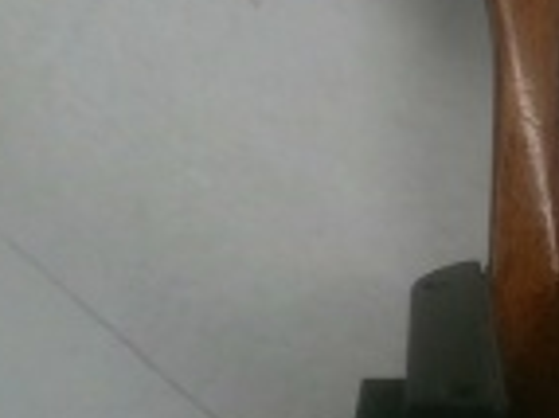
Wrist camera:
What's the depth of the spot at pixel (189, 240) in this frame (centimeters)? 14.9 cm.
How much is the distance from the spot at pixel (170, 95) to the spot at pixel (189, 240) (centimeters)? 2.5 cm.
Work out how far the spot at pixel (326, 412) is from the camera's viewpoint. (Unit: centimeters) 13.9 cm.
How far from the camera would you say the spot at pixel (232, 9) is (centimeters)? 15.3 cm.
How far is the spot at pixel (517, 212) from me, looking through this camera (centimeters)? 9.1 cm.
